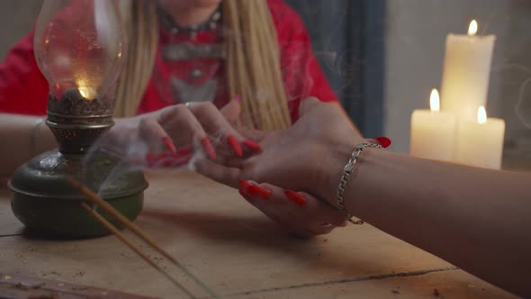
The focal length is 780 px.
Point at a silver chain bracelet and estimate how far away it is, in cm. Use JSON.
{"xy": [346, 179], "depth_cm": 67.9}
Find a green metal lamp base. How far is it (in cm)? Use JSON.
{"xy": [65, 200], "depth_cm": 67.0}
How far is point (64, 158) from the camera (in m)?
0.69
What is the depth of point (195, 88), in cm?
96.1
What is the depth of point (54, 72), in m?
0.70
